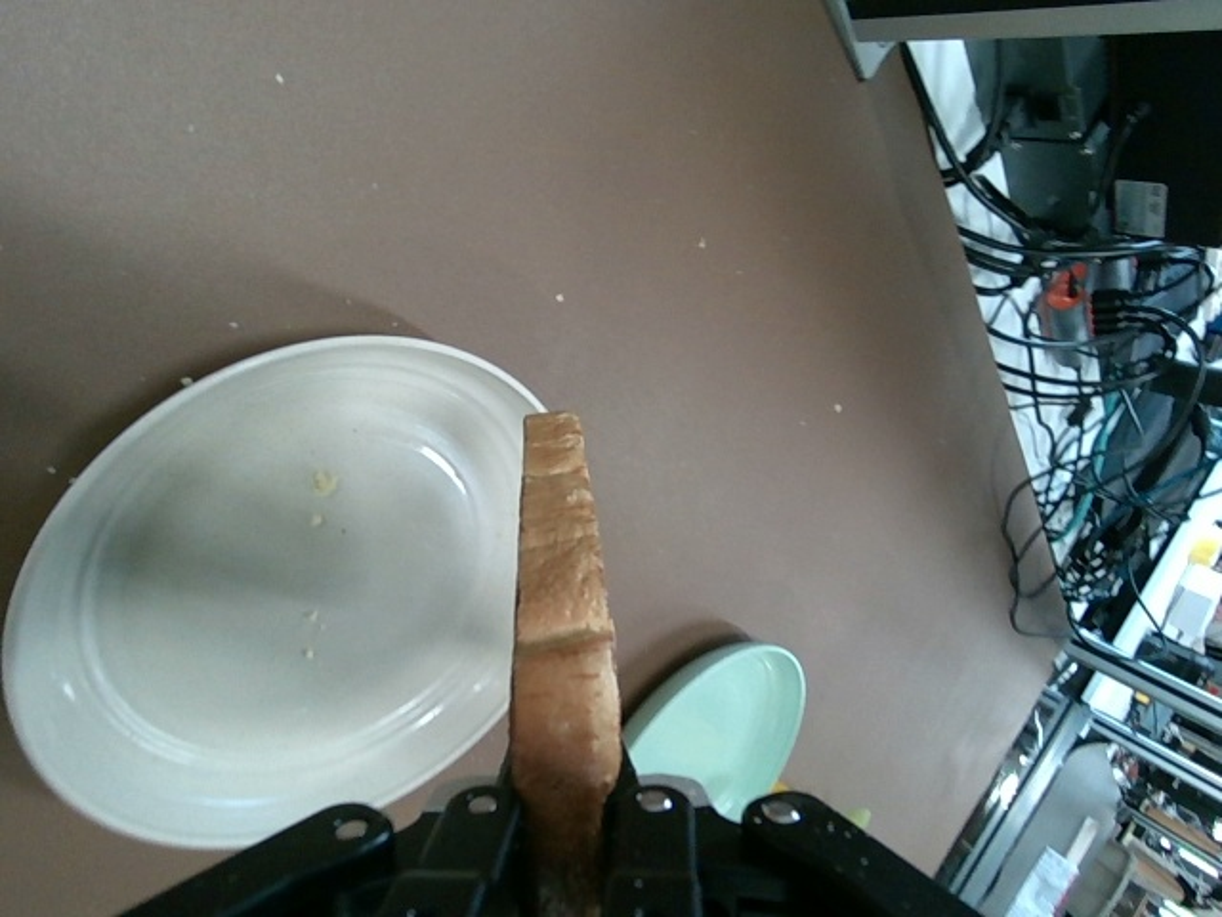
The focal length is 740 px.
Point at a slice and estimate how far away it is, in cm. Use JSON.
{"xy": [566, 692], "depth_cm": 11.4}
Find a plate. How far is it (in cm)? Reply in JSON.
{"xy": [260, 625], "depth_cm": 26.0}
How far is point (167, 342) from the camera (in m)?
0.218
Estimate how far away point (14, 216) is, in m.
0.186
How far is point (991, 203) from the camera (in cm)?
47.2
